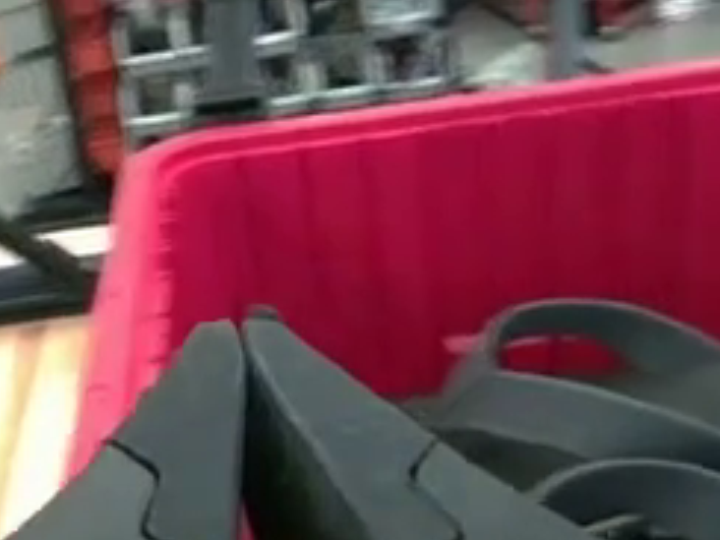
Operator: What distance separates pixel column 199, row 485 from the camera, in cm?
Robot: 6.7 cm.
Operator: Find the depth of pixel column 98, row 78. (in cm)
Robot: 275.8 cm.
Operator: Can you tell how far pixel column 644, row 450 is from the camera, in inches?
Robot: 16.1 in.
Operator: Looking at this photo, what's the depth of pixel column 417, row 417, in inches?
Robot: 21.6 in.
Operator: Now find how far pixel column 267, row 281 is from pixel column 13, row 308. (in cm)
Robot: 31.0 cm.
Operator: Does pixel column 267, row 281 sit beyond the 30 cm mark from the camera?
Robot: Yes.
